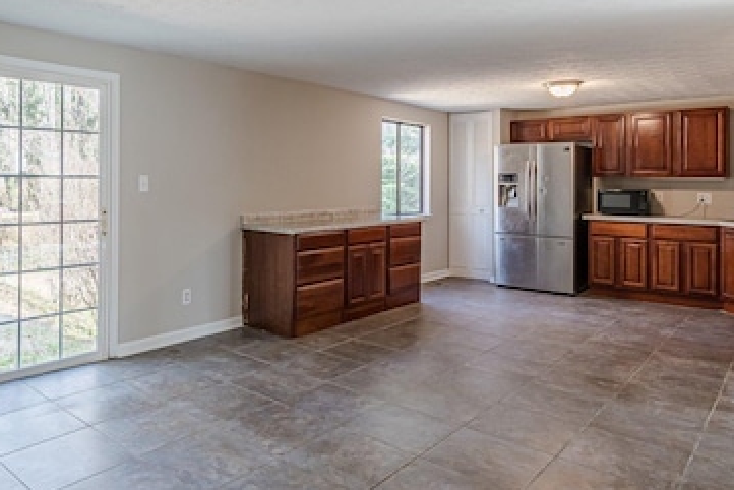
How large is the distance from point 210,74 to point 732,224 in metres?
5.45

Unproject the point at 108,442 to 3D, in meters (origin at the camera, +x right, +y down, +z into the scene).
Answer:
(-1.32, 0.99, 2.84)

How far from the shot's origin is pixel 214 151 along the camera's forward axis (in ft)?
15.6

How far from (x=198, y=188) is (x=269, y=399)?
199 cm

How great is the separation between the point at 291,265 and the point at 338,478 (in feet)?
7.75

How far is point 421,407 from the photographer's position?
11.6 feet

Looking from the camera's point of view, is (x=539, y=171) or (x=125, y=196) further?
(x=539, y=171)

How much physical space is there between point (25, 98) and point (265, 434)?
105 inches

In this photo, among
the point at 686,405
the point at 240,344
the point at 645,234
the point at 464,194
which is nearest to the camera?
the point at 686,405

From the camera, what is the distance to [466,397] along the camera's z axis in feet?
12.3

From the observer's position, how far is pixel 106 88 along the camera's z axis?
153 inches

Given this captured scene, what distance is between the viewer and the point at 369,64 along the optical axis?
187 inches

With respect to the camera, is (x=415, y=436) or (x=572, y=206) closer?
(x=415, y=436)

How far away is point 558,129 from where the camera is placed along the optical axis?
7.62m

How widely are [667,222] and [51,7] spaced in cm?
641

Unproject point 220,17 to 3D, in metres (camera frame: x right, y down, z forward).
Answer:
(-0.92, -1.42, 3.31)

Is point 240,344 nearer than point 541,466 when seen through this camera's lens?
No

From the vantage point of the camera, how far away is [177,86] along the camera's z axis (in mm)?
4376

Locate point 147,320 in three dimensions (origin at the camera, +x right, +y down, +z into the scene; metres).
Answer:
(-1.74, 0.59, 4.36)

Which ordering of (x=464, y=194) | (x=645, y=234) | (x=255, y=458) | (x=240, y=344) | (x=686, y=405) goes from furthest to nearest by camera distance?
(x=464, y=194)
(x=645, y=234)
(x=240, y=344)
(x=686, y=405)
(x=255, y=458)

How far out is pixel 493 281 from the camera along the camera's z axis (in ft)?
25.9

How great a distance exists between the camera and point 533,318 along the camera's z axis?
19.6 ft

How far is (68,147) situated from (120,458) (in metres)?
2.21
